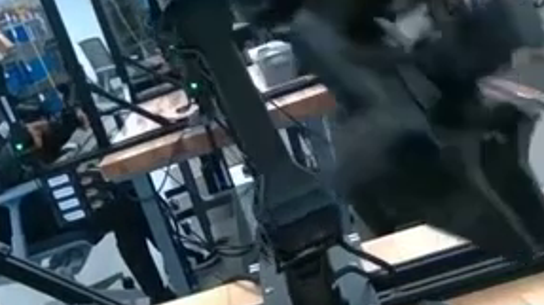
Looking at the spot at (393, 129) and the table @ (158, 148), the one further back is the table @ (158, 148).
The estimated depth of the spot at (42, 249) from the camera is 6.7 feet.
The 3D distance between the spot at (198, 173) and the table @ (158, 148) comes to 4.0 feet.
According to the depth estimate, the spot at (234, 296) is 2.6 feet from the camera.
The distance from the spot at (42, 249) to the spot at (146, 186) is 1.5 feet.
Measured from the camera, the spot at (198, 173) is 10.1 feet away.
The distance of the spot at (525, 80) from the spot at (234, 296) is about 13.3 feet.
